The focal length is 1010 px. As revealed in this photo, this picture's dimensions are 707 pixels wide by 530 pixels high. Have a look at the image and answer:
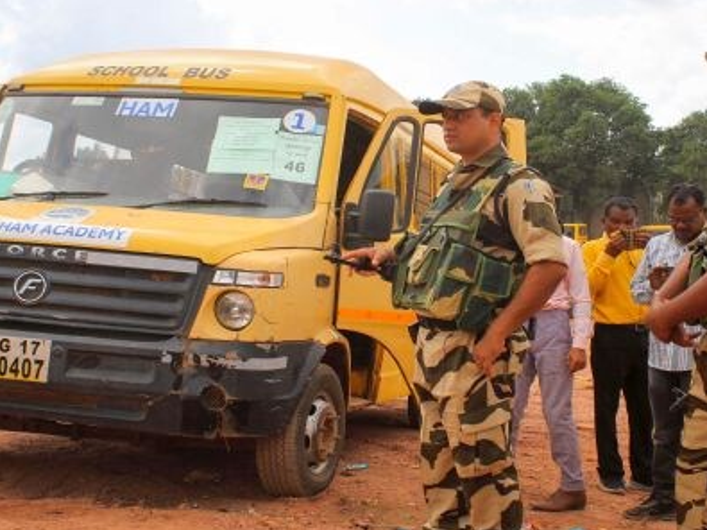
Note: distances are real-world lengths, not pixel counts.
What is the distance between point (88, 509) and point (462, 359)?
7.61 feet

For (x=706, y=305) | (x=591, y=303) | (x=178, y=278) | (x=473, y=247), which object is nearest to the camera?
(x=706, y=305)

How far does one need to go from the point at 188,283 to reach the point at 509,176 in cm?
177

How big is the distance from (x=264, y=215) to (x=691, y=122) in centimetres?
5002

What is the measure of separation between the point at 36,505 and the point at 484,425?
8.47 feet

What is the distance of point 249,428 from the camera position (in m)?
4.91

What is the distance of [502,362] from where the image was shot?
3.72 metres

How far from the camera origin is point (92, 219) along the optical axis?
5056 millimetres

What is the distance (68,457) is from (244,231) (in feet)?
7.48

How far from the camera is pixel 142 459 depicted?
6.35 metres

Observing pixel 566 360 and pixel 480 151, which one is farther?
pixel 566 360

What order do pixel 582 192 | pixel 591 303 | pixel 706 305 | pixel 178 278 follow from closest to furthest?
pixel 706 305, pixel 178 278, pixel 591 303, pixel 582 192

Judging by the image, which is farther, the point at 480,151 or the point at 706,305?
the point at 480,151

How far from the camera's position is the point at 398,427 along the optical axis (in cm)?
843

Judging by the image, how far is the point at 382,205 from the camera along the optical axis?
502 cm

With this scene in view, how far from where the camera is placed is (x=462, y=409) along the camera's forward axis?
3689mm

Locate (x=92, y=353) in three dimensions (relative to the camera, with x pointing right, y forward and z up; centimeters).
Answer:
(-121, 477, -41)

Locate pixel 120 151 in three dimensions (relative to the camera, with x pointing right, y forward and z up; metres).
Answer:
(-1.27, 5.61, 0.62)

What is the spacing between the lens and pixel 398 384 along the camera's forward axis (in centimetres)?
664

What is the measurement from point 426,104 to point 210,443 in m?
2.26

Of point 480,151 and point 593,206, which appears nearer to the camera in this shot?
point 480,151

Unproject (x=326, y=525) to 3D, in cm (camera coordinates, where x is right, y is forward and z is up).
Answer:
(-13, 497, -127)

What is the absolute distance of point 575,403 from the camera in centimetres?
1083
